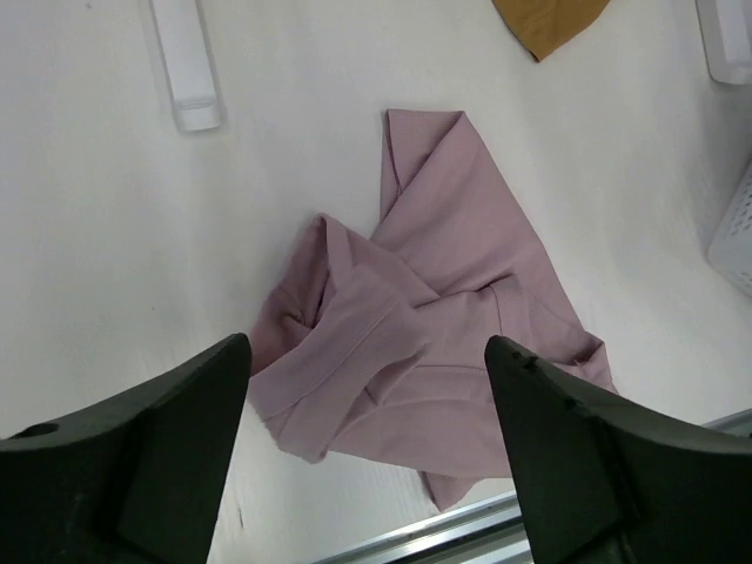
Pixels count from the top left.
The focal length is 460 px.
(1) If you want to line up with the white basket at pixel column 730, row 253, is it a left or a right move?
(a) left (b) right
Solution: b
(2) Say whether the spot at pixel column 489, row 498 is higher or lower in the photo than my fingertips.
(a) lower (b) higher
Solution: a
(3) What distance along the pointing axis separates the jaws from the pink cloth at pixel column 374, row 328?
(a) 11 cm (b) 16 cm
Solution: a
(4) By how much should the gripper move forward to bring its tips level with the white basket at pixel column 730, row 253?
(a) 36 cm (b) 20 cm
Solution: b
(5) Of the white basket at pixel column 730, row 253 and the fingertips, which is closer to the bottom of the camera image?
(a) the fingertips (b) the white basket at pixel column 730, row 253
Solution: a
